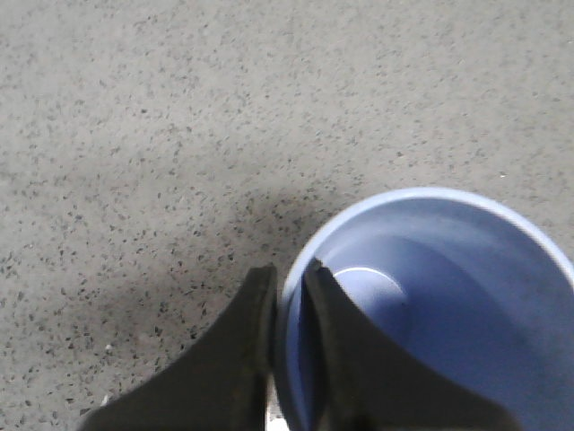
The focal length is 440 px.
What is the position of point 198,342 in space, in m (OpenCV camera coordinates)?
(-0.016, 0.027, 0.081)

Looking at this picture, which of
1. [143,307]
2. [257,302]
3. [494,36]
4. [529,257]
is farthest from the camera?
[494,36]

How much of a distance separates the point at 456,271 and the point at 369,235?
0.106 feet

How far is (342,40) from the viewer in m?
0.266

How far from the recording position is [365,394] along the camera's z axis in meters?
0.064

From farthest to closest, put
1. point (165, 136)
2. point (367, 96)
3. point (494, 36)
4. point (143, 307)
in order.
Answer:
point (494, 36) → point (367, 96) → point (165, 136) → point (143, 307)

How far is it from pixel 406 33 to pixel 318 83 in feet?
0.233

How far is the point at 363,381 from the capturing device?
6.8cm

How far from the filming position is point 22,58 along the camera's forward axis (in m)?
0.225

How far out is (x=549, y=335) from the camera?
0.125m

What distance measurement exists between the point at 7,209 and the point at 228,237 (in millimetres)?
101

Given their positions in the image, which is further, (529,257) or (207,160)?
(207,160)

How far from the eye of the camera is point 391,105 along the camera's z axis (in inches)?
10.26

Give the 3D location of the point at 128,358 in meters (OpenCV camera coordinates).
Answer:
(-0.070, 0.072, 0.196)

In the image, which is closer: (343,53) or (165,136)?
(165,136)

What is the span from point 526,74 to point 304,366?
264 millimetres

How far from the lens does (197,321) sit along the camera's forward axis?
205 millimetres

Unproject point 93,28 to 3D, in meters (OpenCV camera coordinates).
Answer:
(-0.104, -0.089, 0.237)

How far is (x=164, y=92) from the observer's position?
23.5cm

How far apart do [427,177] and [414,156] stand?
1.4 cm

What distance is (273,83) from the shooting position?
249 mm

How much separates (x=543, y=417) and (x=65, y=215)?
0.201 meters

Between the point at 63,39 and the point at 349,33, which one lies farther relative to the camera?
the point at 349,33
